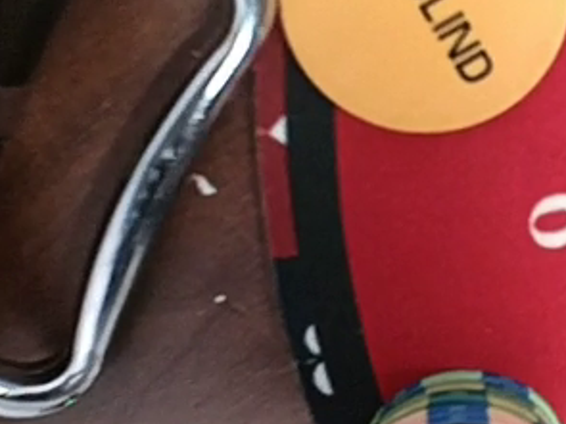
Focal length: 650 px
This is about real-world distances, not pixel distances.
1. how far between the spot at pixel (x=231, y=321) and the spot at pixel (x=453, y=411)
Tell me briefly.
Estimated: 45 mm.
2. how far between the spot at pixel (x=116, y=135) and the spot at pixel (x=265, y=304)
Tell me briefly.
Estimated: 43 mm.
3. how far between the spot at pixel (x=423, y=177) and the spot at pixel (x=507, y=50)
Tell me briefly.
Estimated: 26 mm.
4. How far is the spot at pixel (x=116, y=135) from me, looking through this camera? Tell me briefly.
Maybe 121 mm.
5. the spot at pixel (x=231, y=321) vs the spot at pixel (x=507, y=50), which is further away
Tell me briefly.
Probably the spot at pixel (x=231, y=321).
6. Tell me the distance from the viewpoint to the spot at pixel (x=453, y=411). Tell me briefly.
101 mm or so.
